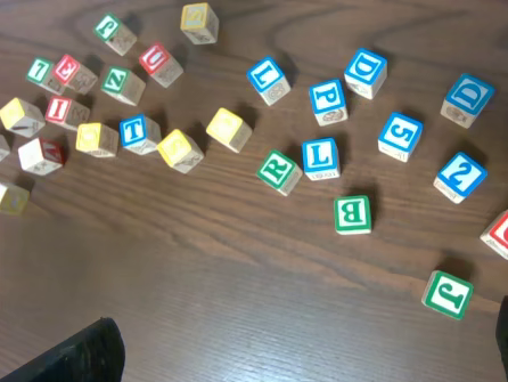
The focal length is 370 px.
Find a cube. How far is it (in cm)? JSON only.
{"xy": [472, 92], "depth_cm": 31.7}
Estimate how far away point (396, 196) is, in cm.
34.7
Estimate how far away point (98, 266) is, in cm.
40.8
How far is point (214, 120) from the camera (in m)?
0.37
